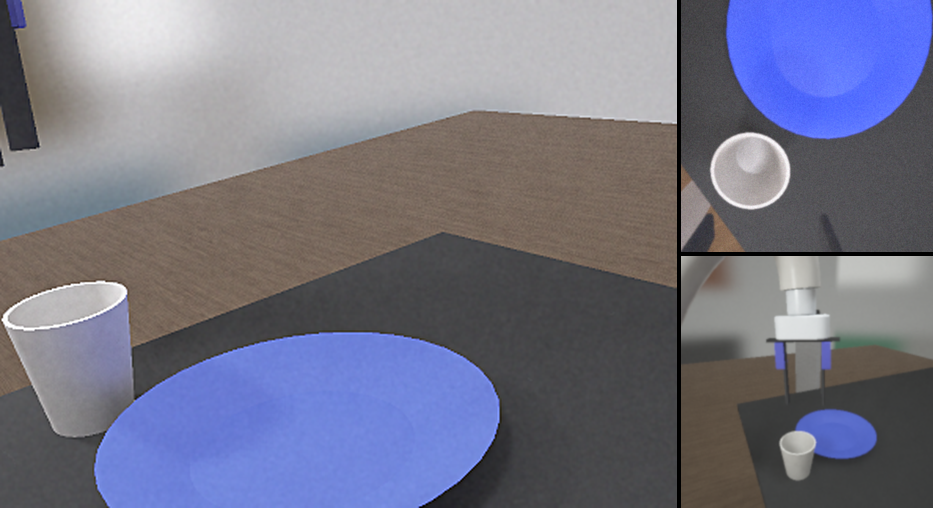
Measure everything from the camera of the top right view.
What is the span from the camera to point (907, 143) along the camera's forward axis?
354 mm

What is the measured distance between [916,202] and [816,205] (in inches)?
5.63

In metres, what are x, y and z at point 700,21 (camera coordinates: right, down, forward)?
(-0.124, -0.120, 0.302)

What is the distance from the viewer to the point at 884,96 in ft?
1.069

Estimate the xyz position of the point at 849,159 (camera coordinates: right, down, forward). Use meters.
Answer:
(0.057, 0.046, 0.345)

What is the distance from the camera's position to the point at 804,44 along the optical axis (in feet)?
1.043

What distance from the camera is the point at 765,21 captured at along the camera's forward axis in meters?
0.305

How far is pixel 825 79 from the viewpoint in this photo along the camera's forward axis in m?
0.326

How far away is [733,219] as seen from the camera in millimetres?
329

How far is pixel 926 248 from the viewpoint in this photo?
1.235ft

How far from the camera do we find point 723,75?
31.1 cm

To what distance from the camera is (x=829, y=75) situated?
1.069ft

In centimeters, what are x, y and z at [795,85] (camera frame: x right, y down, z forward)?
(-1.5, -4.9, 32.1)
